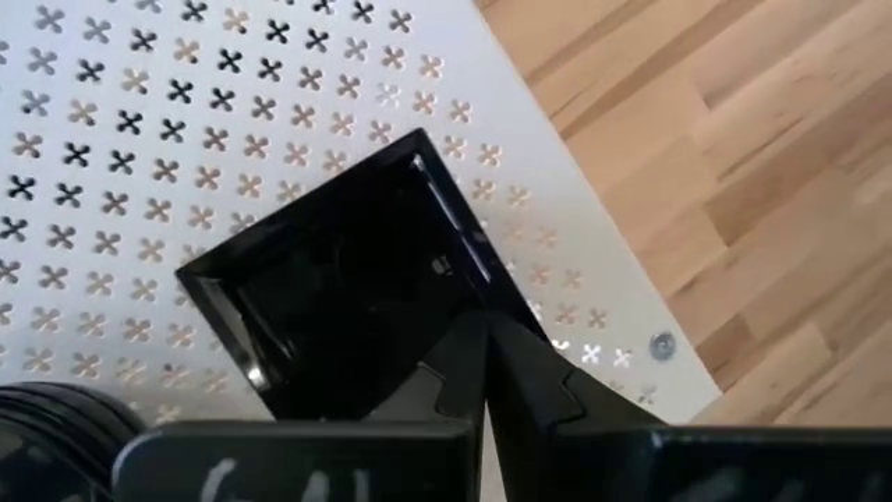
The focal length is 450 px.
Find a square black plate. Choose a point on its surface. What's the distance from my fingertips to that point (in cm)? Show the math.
Where the fingertips would meet: at (491, 333), depth ≈ 11.0 cm
Square black plate: at (335, 285), depth ≈ 13.2 cm
Forward = object depth - fingertip depth = 13.2 - 11.0 = 2.2 cm
Right of the fingertips ≈ -4.4 cm
Down from the fingertips ≈ -1.0 cm
Total distance = sqrt(forward^2 + right^2 + down^2) = sqrt(2.2^2 + (-4.4)^2 + (-1.0)^2) = 5.0 cm
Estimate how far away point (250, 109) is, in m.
0.128
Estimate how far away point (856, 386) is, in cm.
35.6
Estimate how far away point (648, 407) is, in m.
0.152
